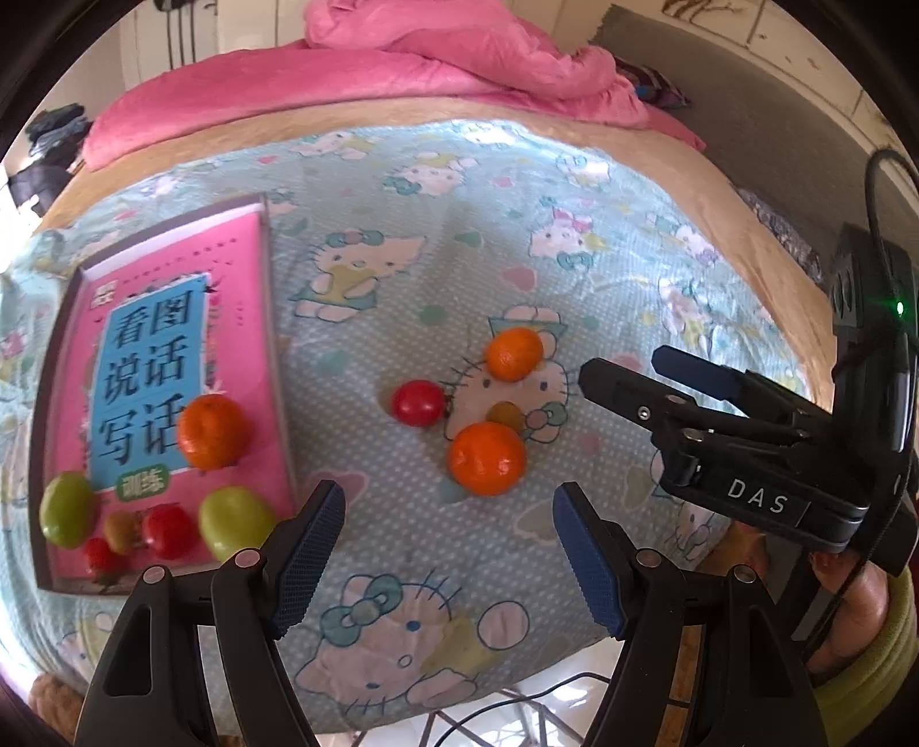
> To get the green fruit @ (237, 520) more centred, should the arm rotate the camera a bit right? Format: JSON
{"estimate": "no"}
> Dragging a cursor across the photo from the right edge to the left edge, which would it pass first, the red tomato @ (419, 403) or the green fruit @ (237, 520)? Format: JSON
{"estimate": "the red tomato"}
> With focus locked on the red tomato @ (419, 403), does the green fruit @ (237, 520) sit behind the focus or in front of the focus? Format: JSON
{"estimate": "in front of the focus"}
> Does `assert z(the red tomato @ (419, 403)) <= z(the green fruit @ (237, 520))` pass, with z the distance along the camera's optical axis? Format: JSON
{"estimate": "no"}
